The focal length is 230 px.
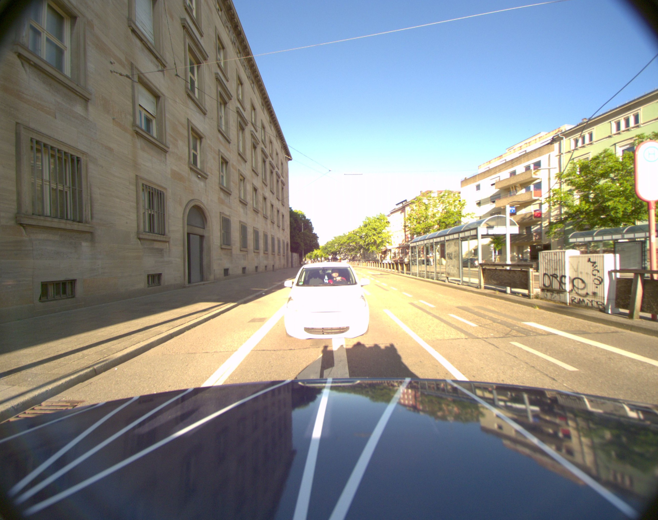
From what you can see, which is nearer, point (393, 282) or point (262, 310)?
point (262, 310)

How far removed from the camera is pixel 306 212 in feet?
205

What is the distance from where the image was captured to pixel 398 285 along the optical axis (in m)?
13.8

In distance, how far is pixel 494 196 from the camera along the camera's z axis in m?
36.8

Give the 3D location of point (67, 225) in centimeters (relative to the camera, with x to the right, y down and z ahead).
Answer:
(-766, -107, 673)

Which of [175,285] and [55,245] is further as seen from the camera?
[175,285]

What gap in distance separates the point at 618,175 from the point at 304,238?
4681 centimetres

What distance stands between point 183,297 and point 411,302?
9.18m

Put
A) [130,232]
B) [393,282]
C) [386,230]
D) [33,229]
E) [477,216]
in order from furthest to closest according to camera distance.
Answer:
1. [386,230]
2. [477,216]
3. [393,282]
4. [130,232]
5. [33,229]

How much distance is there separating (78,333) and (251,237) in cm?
1696

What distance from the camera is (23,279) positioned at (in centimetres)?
558

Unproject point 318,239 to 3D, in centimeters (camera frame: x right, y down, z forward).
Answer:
(-371, -690, 7025)

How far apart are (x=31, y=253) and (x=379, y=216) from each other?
66.8 metres

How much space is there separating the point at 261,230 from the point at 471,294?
68.3ft

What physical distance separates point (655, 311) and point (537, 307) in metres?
2.23

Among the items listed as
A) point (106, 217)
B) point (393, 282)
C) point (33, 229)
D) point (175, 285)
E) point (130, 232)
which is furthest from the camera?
point (393, 282)

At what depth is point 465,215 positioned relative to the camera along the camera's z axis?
40.0 m

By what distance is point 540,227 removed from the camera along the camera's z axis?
30.5 meters

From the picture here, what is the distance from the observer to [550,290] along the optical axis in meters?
6.53

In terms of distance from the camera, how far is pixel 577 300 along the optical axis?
19.0 ft

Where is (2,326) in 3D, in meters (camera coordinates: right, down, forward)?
(-7.40, 1.45, 5.22)

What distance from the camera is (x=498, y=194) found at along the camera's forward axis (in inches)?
1419

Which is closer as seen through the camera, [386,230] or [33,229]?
[33,229]
